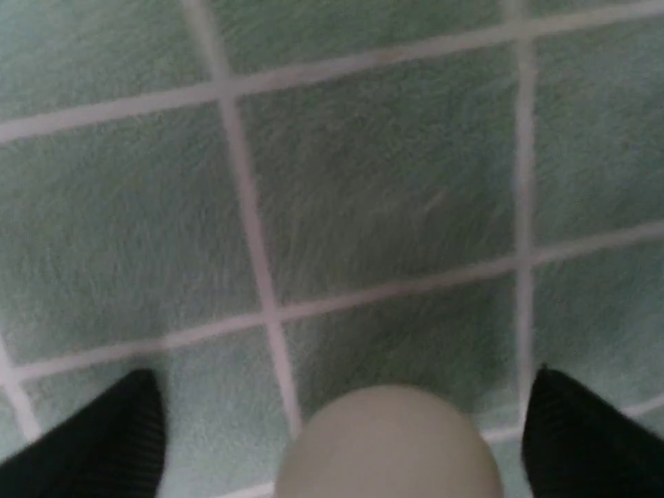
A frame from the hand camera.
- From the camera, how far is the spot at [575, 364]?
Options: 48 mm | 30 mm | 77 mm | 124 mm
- 124 mm
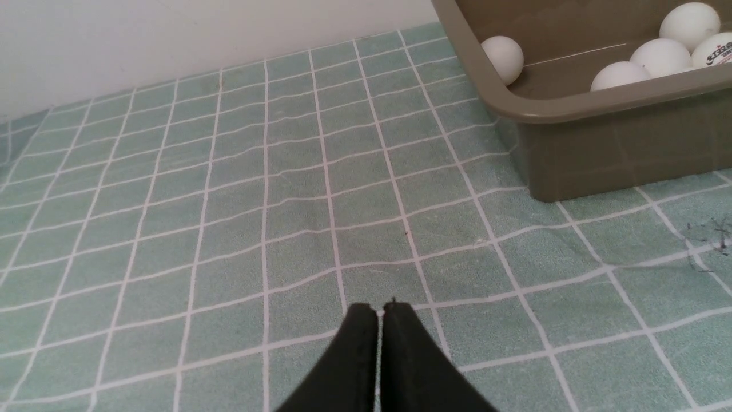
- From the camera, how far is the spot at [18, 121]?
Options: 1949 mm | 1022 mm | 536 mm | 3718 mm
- 536 mm
